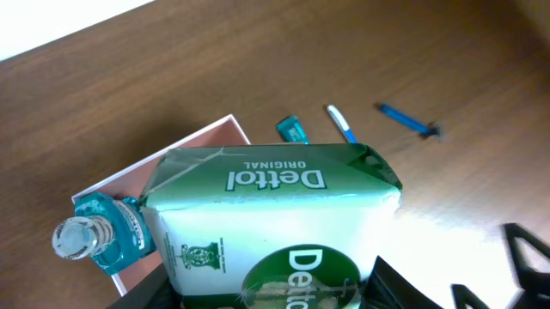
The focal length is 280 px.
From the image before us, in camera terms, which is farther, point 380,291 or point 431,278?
point 431,278

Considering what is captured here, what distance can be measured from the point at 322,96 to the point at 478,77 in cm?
31.8

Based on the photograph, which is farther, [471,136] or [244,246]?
[471,136]

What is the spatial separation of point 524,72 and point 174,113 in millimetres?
664

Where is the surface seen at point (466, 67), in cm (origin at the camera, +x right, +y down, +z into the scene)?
(36.2, -16.7, 52.5)

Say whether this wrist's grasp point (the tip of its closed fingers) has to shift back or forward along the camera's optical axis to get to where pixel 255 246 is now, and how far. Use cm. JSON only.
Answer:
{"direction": "back", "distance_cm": 3.3}

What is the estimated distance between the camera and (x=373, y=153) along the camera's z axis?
75 mm

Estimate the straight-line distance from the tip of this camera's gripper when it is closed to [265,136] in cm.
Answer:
34.3

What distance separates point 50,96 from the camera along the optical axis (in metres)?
0.391

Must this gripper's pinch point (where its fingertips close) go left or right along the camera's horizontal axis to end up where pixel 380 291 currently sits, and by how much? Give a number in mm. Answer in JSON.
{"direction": "right", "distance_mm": 25}

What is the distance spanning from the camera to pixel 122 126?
1.308 ft

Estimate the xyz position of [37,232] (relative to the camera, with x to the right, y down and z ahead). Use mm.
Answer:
(-306, 99, 354)

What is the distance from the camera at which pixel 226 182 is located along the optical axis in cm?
6.2

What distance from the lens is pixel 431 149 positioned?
0.476 meters

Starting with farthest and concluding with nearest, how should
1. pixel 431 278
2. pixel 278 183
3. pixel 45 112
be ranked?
pixel 431 278 > pixel 45 112 > pixel 278 183

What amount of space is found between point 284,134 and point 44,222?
344 millimetres

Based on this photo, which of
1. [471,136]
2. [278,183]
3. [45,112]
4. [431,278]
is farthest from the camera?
[471,136]

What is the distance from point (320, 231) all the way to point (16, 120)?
19.14 inches

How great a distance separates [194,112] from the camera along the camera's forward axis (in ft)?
1.382

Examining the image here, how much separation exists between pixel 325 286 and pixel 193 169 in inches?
1.73

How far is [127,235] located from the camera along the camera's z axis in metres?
0.257

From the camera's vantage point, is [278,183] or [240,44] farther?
[240,44]

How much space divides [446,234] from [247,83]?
403mm

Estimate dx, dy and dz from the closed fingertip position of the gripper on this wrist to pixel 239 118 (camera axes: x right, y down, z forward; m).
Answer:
(-0.056, -0.091, 0.336)

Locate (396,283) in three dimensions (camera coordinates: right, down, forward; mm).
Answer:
(27, 29, 63)

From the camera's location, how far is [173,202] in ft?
0.185

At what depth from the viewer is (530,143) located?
51.4 cm
